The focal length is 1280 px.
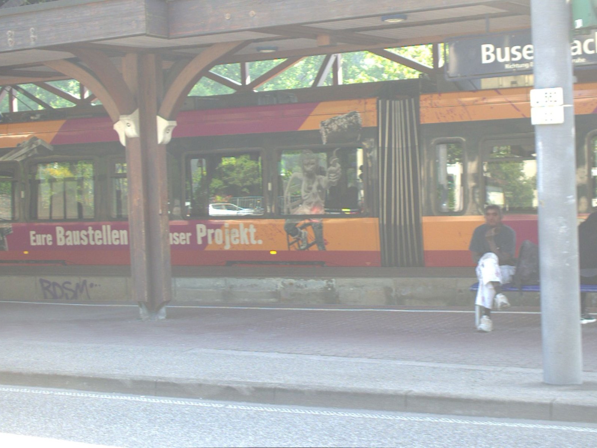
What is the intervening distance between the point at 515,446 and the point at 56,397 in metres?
3.83

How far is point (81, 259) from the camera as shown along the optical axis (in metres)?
25.7

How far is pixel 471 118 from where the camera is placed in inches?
835

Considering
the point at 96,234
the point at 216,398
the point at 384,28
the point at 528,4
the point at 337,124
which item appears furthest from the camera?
the point at 96,234

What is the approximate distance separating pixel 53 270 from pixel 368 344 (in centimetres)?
1303

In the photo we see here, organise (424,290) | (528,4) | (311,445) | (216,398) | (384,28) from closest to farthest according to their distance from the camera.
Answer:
1. (311,445)
2. (216,398)
3. (528,4)
4. (384,28)
5. (424,290)

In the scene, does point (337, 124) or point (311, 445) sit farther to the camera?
point (337, 124)

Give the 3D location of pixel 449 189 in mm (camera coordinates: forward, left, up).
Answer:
(21478, -2523, 582)

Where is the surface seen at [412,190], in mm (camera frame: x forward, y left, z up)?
(21758, -1937, 566)

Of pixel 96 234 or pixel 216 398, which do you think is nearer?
pixel 216 398

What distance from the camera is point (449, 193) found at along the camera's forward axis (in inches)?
847

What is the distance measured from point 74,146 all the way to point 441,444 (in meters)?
18.7

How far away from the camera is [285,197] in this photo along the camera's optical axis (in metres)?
23.1

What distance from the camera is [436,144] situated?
21.5 meters

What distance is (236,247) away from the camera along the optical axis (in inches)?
932

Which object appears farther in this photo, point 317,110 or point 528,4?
point 317,110

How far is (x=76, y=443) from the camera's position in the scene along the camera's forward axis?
810 centimetres

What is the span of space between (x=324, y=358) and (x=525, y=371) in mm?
1852

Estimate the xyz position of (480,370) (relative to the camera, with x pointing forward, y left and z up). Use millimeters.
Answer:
(10393, -1479, -1184)

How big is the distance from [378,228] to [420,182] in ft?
3.58

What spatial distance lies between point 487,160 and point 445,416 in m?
12.9

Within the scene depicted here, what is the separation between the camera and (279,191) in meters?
22.9

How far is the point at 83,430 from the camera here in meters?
8.57
